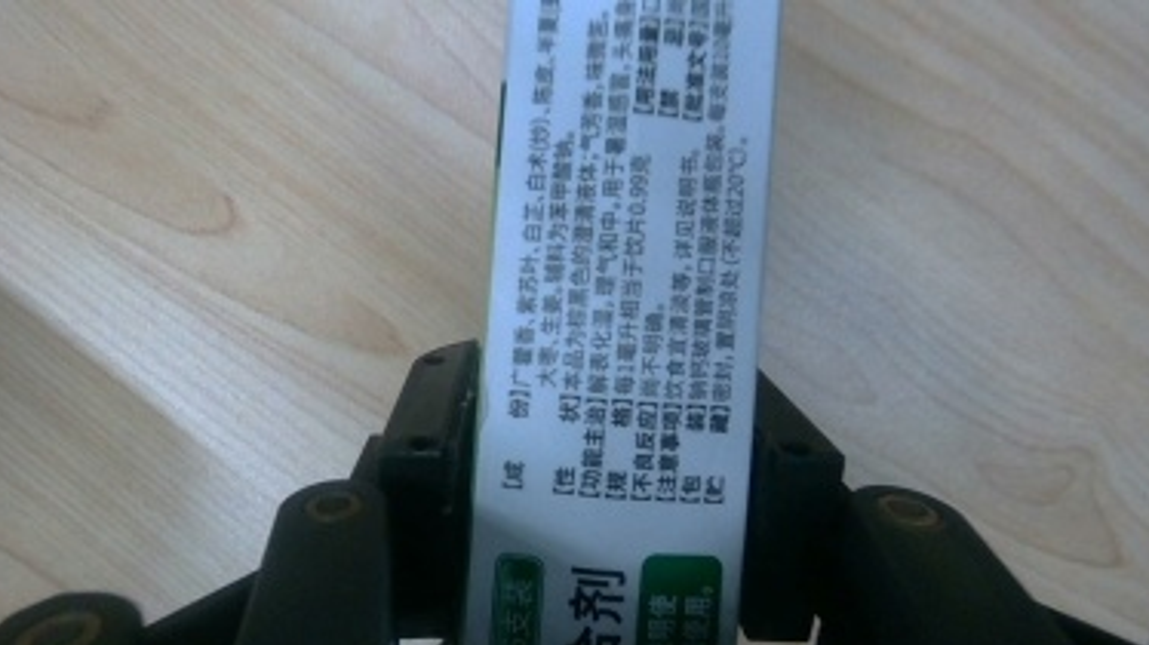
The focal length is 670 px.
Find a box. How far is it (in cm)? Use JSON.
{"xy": [619, 370], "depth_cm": 7.0}
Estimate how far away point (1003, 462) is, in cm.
15.4
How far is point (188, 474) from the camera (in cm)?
16.0
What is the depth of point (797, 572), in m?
0.07
